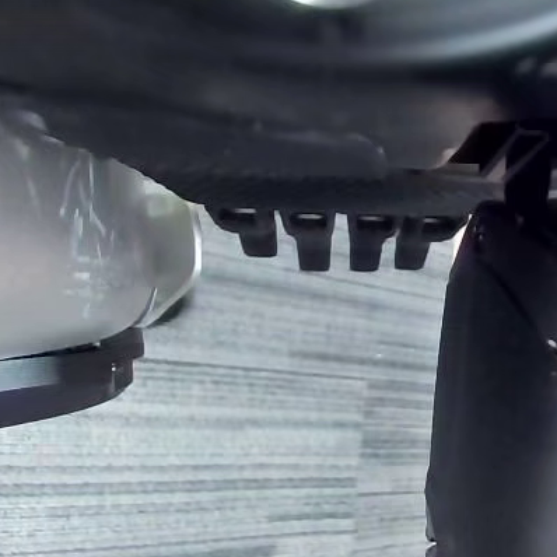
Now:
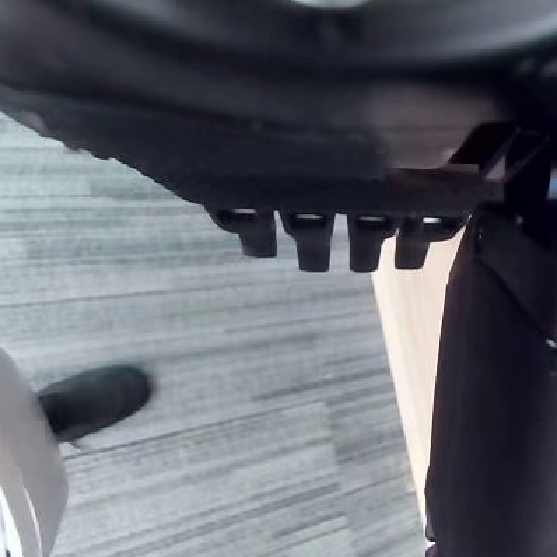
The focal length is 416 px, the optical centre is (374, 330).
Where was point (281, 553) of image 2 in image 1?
[270, 540]
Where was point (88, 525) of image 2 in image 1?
[62, 440]
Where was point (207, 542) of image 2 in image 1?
[192, 502]
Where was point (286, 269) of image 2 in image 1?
hidden
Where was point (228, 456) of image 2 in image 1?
[245, 410]
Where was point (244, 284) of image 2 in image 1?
hidden
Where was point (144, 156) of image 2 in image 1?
on the gripper
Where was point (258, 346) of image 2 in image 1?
[313, 296]
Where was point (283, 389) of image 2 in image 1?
[326, 353]
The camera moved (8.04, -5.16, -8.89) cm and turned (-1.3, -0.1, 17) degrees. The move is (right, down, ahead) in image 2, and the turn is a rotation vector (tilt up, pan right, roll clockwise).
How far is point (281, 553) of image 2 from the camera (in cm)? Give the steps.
Same point in image 1: (270, 540)
Lens distortion: small
With the camera's turn undone = (270, 540) rotated by (1.3, 0.1, -17) degrees = (336, 549)
Disparity in x = 336 - 281 = 55 px
Pixels from centre = 336 - 374 = -38 px
Depth = (focal length * move right - pixels from centre * move ahead) / disparity = (416 * 8.04 - (-38) * (-8.89)) / 55 = (3344.64 - 337.82) / 55 = 3006.82 / 55 = 54.7 cm
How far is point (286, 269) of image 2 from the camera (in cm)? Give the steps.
Same point in image 1: hidden, so can't triangulate
Estimated depth ≈ 62.2 cm
